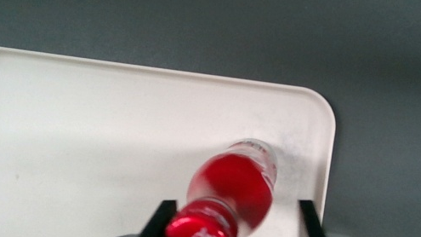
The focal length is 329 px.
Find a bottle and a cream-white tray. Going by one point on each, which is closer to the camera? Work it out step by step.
Bottle: at (233, 192), depth ≈ 18.5 cm
Cream-white tray: at (80, 128), depth ≈ 32.1 cm
Depths: 18.5 < 32.1
Closer: bottle
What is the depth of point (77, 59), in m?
0.321
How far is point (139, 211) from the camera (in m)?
0.312
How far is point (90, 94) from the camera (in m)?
0.321
